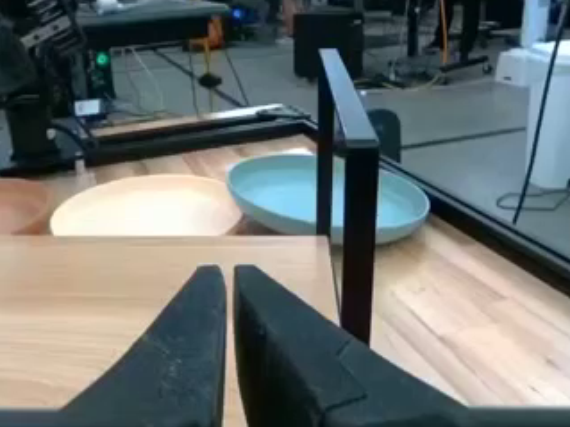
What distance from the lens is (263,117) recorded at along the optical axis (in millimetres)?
854

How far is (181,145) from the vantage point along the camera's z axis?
2.486 feet

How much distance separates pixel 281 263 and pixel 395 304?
93mm

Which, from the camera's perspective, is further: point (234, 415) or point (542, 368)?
point (542, 368)

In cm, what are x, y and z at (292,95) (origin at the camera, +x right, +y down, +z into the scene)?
(3.2, -71.1, 351.4)

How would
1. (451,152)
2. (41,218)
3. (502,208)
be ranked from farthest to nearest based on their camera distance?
1. (451,152)
2. (502,208)
3. (41,218)

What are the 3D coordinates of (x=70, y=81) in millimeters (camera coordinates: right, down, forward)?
(-259, -160, 662)

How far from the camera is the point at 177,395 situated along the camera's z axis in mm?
60

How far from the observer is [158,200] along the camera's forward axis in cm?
60.8

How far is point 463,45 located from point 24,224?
13.062ft

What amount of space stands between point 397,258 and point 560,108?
222.0cm

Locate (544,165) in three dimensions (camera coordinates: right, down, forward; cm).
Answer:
(104.6, -20.4, 259.2)

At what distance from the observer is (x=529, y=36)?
391.0 cm

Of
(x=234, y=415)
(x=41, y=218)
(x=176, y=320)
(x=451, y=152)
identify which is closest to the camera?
(x=176, y=320)

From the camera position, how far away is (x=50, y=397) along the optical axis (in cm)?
27.6

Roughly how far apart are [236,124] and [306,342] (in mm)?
770

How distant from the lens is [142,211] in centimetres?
58.8

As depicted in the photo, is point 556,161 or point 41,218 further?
point 556,161

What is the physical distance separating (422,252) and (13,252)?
13.26 inches

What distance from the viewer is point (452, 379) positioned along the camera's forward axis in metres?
0.372

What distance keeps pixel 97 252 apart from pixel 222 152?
35.9 cm

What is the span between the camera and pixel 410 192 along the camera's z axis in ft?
1.952
